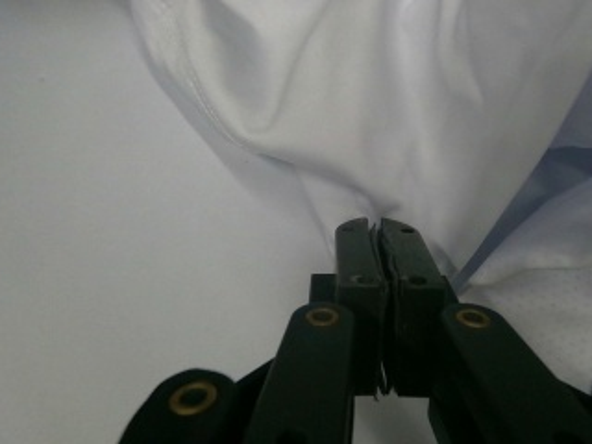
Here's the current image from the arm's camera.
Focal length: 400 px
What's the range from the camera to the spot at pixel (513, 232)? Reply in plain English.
Somewhere near 86 mm.

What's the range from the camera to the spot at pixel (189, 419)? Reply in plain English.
Somewhere near 51 mm.

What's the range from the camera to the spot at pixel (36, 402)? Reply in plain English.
Somewhere near 117 mm.

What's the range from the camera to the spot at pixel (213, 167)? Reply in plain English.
Somewhere near 131 mm.

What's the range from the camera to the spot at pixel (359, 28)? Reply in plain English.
Somewhere near 116 mm.

